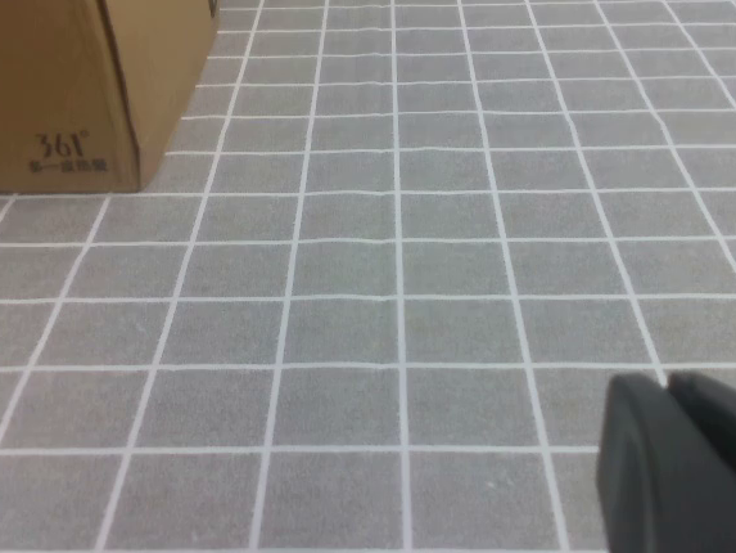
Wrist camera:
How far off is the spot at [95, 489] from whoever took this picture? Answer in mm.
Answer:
About 257 millimeters from the camera.
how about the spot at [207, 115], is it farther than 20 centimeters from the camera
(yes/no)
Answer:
Yes
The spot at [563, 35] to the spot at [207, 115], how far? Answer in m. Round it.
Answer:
Best guess: 0.24 meters.
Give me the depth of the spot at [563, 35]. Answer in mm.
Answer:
Maybe 522 millimeters.
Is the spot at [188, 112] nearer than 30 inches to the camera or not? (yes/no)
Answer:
Yes
